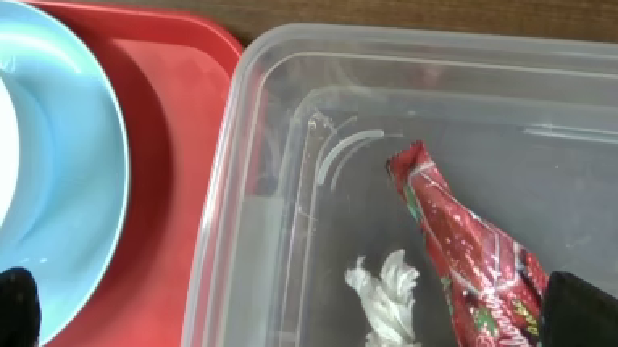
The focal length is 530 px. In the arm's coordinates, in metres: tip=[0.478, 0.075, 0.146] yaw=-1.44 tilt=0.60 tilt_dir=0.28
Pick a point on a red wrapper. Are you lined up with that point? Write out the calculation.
Red wrapper: pixel (489, 268)
Going straight down, the gripper lands at: (323, 232)
Gap right in the image: about 0.069 m
Gap up in the image: about -0.012 m
Image right, in the arm's axes = (cos(yaw), sin(yaw)) = (cos(-1.44), sin(-1.44)) = (0.130, -0.991)
Image up, in the arm's axes = (-sin(yaw), cos(yaw)) = (0.991, 0.130)
Move = gap right * image right + gap up * image up = 0.069 * (0.130, -0.991) + (-0.012) * (0.991, 0.130) = (-0.003, -0.070) m
New position = tip + move = (0.478, 0.075) + (-0.003, -0.070) = (0.475, 0.005) m
Length of the move = sqrt((-0.003)^2 + (-0.070)^2) = 0.070 m
Lined up (within 0.02 m)? 0.070 >= 0.02, so no
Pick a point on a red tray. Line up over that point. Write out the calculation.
Red tray: pixel (167, 50)
Going straight down, the gripper lands at: (323, 232)
Gap right in the image: about -0.079 m
Gap up in the image: about 0.089 m
Image right, in the arm's axes = (cos(yaw), sin(yaw)) = (cos(-1.44), sin(-1.44)) = (0.130, -0.991)
Image up, in the arm's axes = (-sin(yaw), cos(yaw)) = (0.991, 0.130)
Move = gap right * image right + gap up * image up = -0.079 * (0.130, -0.991) + 0.089 * (0.991, 0.130) = (0.078, 0.090) m
New position = tip + move = (0.478, 0.075) + (0.078, 0.090) = (0.556, 0.165) m
Length of the move = sqrt(0.078^2 + 0.090^2) = 0.119 m
Lined up already (within 0.02 m)? 0.119 >= 0.02, so no
